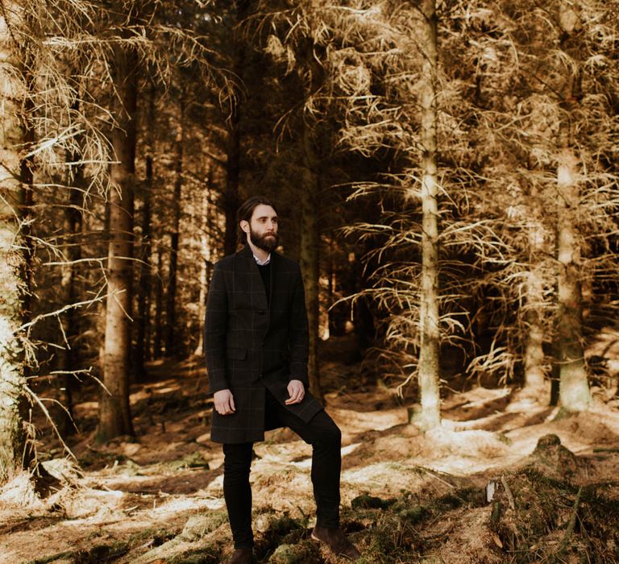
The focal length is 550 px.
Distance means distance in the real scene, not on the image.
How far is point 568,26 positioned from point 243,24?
781 centimetres

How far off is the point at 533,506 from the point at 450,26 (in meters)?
10.4

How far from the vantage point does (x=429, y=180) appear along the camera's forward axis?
9789mm

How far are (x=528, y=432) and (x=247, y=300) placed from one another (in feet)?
28.3

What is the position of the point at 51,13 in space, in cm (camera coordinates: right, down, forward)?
(-275, -287, 582)

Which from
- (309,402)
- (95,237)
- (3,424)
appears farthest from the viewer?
(95,237)

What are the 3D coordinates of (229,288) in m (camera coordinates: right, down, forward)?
(-0.55, 0.04, 3.77)

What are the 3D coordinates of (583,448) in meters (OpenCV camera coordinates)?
(4.48, 2.72, 8.91)

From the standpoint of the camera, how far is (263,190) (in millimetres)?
15078

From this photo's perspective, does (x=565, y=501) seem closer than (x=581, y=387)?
Yes

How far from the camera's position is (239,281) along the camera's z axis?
3773mm

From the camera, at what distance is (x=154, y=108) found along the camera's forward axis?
15359mm

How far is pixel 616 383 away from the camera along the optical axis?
13352mm

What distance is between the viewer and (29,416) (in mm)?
5988

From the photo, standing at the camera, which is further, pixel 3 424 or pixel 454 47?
pixel 454 47

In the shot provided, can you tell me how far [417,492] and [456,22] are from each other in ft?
33.4

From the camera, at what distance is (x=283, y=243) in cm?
1567

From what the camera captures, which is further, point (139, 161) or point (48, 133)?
point (139, 161)

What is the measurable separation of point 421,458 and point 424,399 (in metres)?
1.19

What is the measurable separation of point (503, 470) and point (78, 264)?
39.1ft

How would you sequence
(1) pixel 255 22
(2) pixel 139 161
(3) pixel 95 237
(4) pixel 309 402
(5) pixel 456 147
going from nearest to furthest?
(4) pixel 309 402 → (5) pixel 456 147 → (1) pixel 255 22 → (3) pixel 95 237 → (2) pixel 139 161

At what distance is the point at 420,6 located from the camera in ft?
32.3

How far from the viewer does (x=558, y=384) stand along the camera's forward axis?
13.0m
